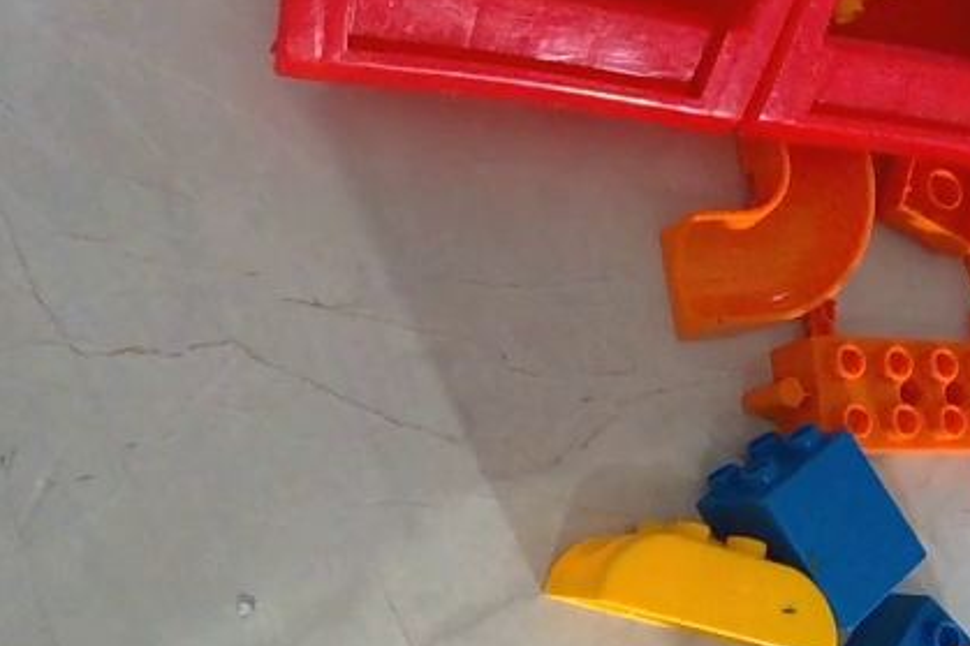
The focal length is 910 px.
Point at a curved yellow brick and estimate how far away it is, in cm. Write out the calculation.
Pixel: (665, 573)
Opposite edges: (568, 549), (828, 608)
Size in pixels = √((828 - 568)² + (608 - 549)²) = 267 px
True size ≈ 6.2 cm
Distance = focal length · true size / size in pixels = 910 · 6.2 / 267 = 21.1 cm
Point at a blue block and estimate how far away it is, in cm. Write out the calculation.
Pixel: (809, 496)
Opposite edges: (775, 559), (868, 465)
Size in pixels = √((868 - 775)² + (559 - 465)²) = 132 px
True size ≈ 3.4 cm
Distance = focal length · true size / size in pixels = 910 · 3.4 / 132 = 23.4 cm
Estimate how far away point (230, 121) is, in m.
0.226
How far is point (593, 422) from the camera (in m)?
0.240
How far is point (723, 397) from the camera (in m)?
0.254
